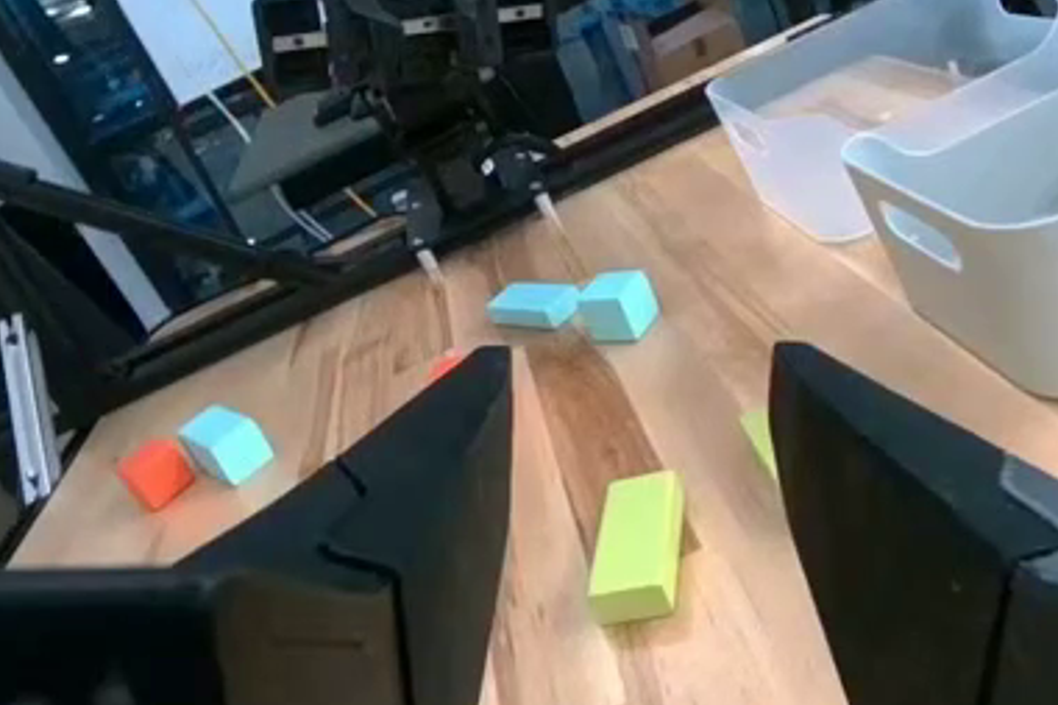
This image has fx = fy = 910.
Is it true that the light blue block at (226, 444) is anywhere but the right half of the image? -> yes
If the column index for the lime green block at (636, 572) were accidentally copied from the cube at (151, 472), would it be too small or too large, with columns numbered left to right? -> too small
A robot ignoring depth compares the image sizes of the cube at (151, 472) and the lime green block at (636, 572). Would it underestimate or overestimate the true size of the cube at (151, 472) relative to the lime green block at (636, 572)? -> underestimate
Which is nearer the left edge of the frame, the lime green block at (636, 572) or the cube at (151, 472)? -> the cube
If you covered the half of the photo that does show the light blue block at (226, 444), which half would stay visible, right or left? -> right
